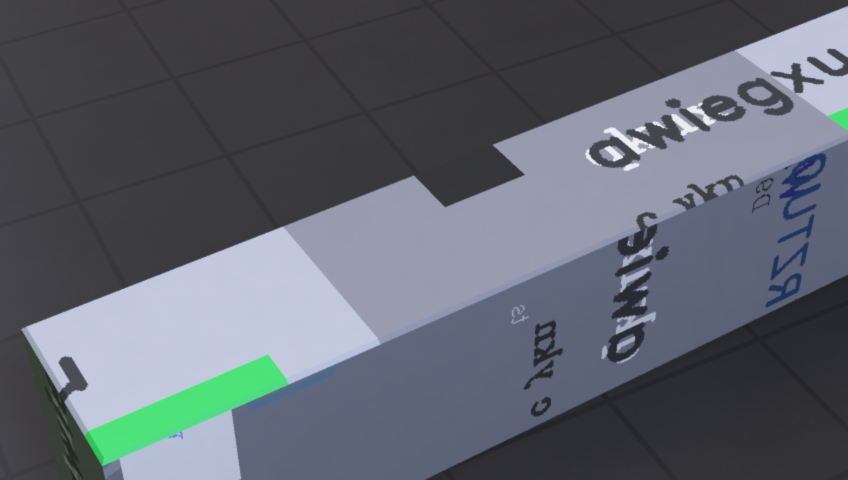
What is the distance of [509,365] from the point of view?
292mm

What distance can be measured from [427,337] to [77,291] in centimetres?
10.6

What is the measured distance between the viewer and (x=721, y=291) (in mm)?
318

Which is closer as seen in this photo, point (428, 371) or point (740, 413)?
point (428, 371)

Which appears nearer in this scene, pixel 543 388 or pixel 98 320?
pixel 98 320

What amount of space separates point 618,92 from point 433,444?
0.142m

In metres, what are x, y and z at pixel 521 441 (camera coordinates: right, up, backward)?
(0.020, -0.041, -0.307)

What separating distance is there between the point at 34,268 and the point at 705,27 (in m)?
0.198

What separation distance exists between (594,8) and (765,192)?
0.140 meters

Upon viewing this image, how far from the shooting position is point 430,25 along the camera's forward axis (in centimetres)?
42.6

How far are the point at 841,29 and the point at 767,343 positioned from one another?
0.075 metres

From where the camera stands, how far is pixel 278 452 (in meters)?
0.269

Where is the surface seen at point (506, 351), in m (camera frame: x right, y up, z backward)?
(0.016, -0.022, -0.289)

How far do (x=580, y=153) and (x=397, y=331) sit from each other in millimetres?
64

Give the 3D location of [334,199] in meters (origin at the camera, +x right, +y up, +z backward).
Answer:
(-0.022, 0.010, -0.367)

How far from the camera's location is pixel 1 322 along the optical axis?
1.101ft

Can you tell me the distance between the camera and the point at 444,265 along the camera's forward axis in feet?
0.925

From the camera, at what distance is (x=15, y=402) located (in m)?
0.317

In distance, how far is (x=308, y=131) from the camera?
1.274 feet

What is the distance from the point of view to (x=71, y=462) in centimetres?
27.6
